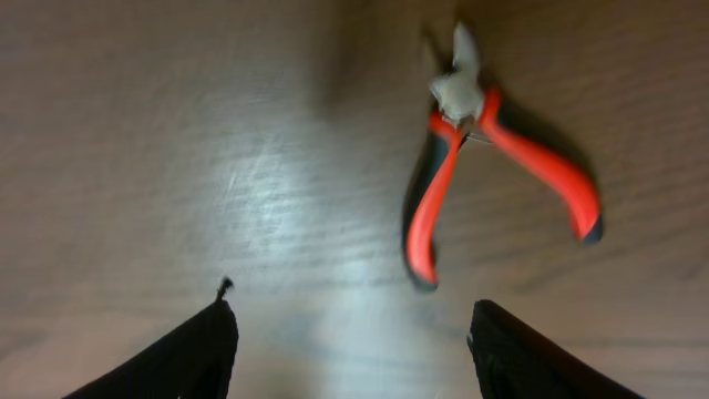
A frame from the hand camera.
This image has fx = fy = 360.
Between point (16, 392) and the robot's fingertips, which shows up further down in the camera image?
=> In the camera image, point (16, 392) appears further down.
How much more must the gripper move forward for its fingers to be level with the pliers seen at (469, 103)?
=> The pliers seen at (469, 103) is 5 cm ahead.
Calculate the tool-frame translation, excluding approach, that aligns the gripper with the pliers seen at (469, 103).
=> Move 4 cm right and 5 cm up.
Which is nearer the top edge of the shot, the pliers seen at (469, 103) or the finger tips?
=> The pliers seen at (469, 103) is closer to the top edge than the finger tips.
